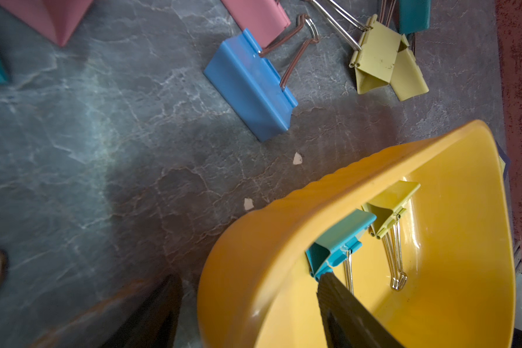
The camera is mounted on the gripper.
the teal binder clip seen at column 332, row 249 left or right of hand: right
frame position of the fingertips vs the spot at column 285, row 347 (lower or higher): higher
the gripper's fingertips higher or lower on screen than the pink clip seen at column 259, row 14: lower
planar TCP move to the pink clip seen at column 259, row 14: right 0.2 inches, up 4.4 inches
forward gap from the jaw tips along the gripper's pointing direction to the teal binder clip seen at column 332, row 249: 0.9 inches
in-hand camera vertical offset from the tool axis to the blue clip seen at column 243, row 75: up 3.3 inches
